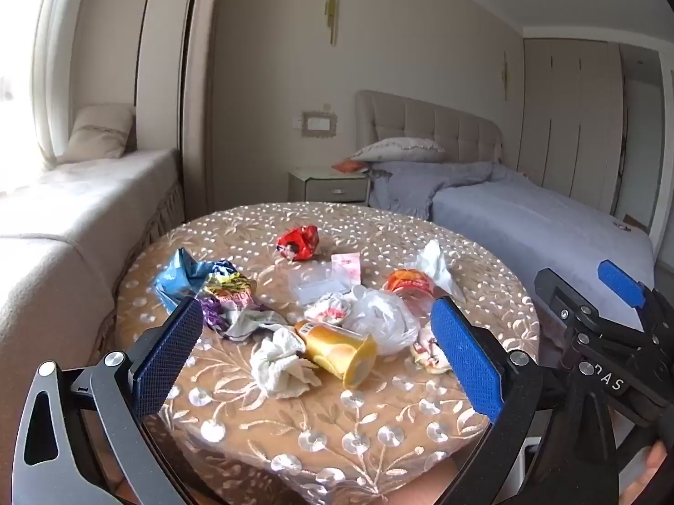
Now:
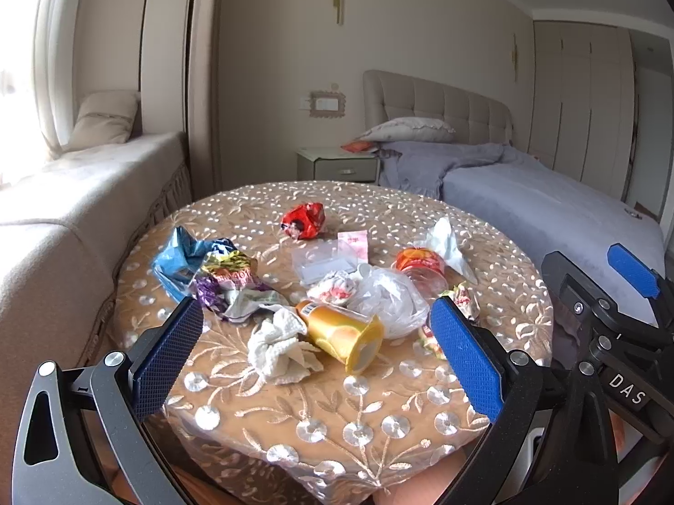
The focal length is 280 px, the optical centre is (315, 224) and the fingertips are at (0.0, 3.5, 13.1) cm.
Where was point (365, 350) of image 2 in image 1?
[360, 366]
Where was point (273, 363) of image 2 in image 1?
[276, 379]
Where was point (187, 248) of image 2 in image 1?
[189, 269]
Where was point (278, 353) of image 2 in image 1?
[280, 369]
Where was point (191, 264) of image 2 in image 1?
[193, 284]
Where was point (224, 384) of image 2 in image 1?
[228, 399]
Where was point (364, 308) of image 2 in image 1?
[359, 327]
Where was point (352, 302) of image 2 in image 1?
[347, 322]
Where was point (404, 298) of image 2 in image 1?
[396, 317]
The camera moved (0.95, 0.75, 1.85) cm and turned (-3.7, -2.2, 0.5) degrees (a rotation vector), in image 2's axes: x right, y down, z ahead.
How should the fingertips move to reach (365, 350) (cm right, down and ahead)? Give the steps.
Same point in image 1: (360, 366)
Lens distortion: too large to triangulate
Depth by eye ~ 23.3 cm
Right of the camera ~ 4.5 cm
Down from the camera ~ 11.5 cm
Offset = (right, down, depth) - fingertips = (4.5, 11.5, 23.3) - (0.0, 3.5, 13.1) = (4.5, 8.0, 10.2) cm
If I closed now, would that point be between the fingertips? no
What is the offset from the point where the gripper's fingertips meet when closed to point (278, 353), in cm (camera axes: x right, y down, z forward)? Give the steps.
Same point in image 1: (280, 369)
Lens distortion: significant, but it mostly cancels in the depth
With the camera's turn undone = (280, 369) rotated by (3.7, 2.2, -0.5) degrees = (293, 347)
Disparity in x = 293 - 278 = 15 px
Pixels from centre = 293 - 315 = -22 px
Depth = (focal length * move right - pixels from centre * move ahead) / disparity = (280 * 0.95 - (-22) * 1.85) / 15 = (266 - (-40.7)) / 15 = 306.7 / 15 = 20.4 cm
Right of the camera ~ -2.9 cm
Down from the camera ~ 10.2 cm
Offset = (right, down, depth) - fingertips = (-2.9, 10.2, 20.4) - (0.0, 3.5, 13.1) = (-2.9, 6.7, 7.3) cm
If I closed now, would that point be between the fingertips? no
